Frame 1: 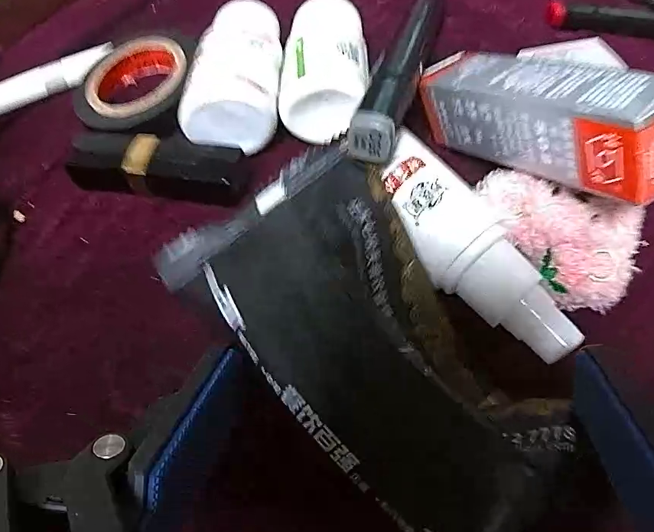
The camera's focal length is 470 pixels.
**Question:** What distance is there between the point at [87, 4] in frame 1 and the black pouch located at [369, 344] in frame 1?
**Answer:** Going straight from the point at [87, 4] in frame 1 to the black pouch located at [369, 344] in frame 1 covers 27.6 centimetres.

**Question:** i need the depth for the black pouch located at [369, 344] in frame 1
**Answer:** Seen from the camera, the black pouch located at [369, 344] in frame 1 lies at a depth of 11.0 centimetres.

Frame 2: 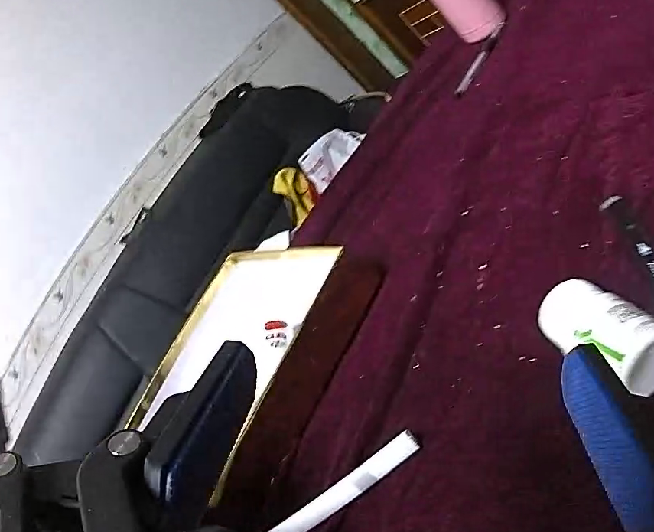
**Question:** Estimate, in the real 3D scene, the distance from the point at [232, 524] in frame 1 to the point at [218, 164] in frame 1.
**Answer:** The direct distance between the point at [232, 524] in frame 1 and the point at [218, 164] in frame 1 works out to 11.5 centimetres.

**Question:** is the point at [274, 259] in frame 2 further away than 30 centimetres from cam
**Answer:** Yes

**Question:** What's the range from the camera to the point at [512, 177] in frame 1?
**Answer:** From the look of it, the point at [512, 177] in frame 1 is 14.2 centimetres from the camera.

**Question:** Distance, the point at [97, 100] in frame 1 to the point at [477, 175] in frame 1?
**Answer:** The point at [477, 175] in frame 1 lies at a distance from the point at [97, 100] in frame 1 of about 16.1 centimetres.

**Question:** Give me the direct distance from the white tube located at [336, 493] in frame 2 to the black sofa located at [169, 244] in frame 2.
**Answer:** As the crow flies, the white tube located at [336, 493] in frame 2 to the black sofa located at [169, 244] in frame 2 is 117.6 centimetres.

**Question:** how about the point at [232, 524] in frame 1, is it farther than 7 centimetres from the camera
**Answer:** Yes

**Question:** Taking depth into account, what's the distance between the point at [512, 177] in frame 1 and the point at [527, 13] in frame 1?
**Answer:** The direct distance between the point at [512, 177] in frame 1 and the point at [527, 13] in frame 1 works out to 14.0 centimetres.

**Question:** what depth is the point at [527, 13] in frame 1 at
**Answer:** The z-distance from the camera to the point at [527, 13] in frame 1 is 21.4 centimetres.

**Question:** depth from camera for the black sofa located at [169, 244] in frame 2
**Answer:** The black sofa located at [169, 244] in frame 2 is at a depth of 130.5 centimetres.

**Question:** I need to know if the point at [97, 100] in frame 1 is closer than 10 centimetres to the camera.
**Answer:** No

